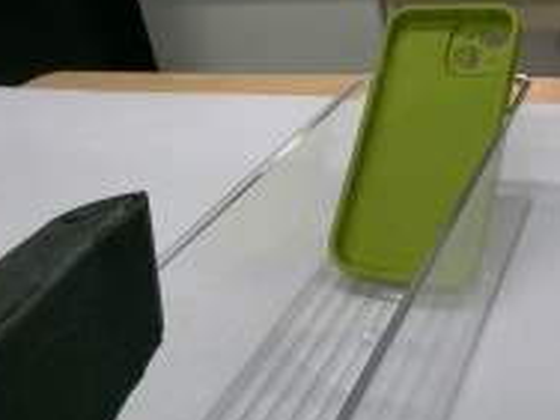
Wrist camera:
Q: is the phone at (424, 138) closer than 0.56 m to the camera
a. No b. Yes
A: b.
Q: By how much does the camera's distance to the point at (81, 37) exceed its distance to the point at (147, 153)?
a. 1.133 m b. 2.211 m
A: a.
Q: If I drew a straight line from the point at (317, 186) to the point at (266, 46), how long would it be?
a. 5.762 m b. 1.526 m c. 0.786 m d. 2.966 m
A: b.
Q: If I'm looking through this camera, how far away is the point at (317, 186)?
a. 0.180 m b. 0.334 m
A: b.
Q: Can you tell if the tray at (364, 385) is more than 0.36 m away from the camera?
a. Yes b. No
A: b.
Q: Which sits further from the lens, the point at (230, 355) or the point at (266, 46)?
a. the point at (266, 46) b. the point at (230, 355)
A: a.
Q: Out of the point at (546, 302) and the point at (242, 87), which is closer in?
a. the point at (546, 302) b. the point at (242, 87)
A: a.
